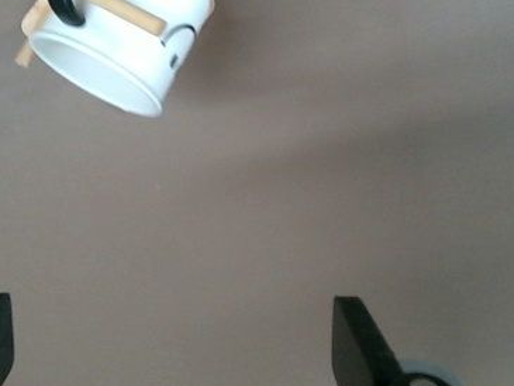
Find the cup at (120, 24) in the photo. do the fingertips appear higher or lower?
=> lower
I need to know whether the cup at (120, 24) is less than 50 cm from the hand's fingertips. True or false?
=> true
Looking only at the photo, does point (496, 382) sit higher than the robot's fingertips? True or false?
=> false
